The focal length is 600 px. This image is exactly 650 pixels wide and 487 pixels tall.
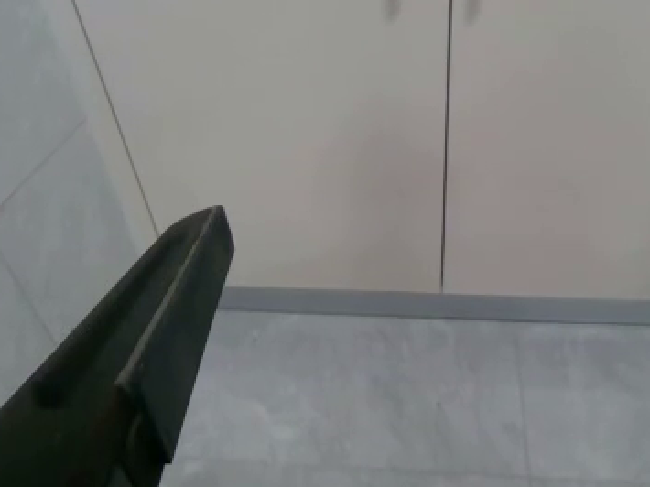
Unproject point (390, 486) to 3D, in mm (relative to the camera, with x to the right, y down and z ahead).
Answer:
(86, 316, 760)

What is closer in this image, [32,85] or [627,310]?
[32,85]

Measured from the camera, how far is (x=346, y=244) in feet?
2.672

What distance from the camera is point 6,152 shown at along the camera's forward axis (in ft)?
2.029

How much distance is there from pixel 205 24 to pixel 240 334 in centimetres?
51.3

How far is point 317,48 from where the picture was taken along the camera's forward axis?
633mm

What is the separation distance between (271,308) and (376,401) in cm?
24.9

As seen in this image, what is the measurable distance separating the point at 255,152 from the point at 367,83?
169 millimetres

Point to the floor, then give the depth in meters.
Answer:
(374, 407), 0.853 meters

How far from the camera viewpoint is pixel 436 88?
63.8 centimetres

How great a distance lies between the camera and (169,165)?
0.771 metres

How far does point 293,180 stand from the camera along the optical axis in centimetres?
75.4

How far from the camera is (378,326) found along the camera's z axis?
968 millimetres

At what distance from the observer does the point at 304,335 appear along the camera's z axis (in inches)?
38.17

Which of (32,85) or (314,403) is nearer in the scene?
(32,85)

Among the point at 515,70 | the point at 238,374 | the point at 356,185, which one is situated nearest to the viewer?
the point at 515,70

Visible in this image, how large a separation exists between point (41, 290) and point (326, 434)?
40.3 centimetres

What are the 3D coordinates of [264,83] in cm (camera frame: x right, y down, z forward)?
(-6.5, -17.8, 67.2)
